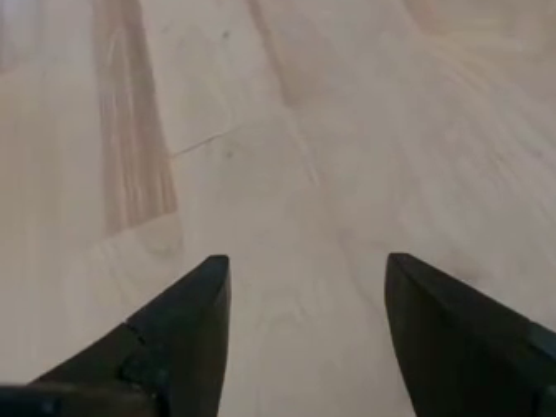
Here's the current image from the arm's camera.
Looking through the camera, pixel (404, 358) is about 3.8 in away.
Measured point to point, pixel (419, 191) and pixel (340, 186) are 0.9 in apart.
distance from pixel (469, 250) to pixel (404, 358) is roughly 2.1 in
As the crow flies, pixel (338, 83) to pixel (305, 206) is 1.7 in.
